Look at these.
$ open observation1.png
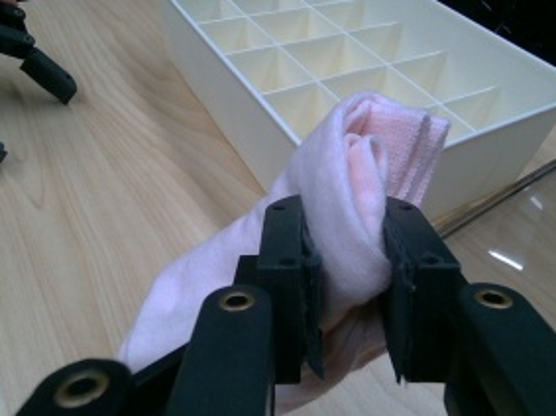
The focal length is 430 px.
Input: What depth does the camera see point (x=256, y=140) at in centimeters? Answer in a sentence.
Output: Point (x=256, y=140) sits about 25.6 cm away.
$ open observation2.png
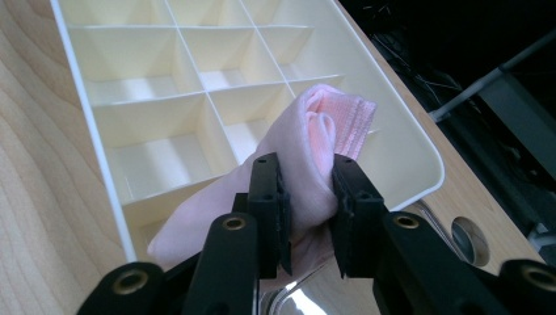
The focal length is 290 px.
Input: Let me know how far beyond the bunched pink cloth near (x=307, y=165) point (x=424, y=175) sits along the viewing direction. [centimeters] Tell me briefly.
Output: Around 10.9 cm deeper.
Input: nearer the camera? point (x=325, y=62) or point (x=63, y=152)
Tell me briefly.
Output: Point (x=63, y=152), I think.
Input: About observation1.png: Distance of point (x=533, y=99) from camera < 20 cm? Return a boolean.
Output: false
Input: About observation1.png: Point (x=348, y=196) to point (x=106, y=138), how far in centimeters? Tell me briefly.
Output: Looks like 27.7 cm.
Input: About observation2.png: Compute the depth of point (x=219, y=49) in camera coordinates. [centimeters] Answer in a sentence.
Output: I'd say 22.7 cm.
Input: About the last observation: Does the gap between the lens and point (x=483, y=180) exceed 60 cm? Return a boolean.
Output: true
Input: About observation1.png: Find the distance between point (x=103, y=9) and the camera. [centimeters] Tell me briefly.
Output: Around 47.7 cm.
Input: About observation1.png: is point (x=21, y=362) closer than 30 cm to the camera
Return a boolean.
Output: true
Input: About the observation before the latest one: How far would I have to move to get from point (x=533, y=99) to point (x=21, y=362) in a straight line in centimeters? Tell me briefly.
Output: Somewhere around 33.6 cm.
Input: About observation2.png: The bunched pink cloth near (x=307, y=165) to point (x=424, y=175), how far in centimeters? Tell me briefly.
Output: Around 14.4 cm.
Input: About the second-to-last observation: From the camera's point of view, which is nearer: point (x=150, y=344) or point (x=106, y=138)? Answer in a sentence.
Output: The nearer one is point (x=150, y=344).
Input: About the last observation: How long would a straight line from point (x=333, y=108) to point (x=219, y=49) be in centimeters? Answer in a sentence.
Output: I'd say 13.7 cm.
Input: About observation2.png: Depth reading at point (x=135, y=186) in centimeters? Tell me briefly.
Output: Looks like 18.4 cm.
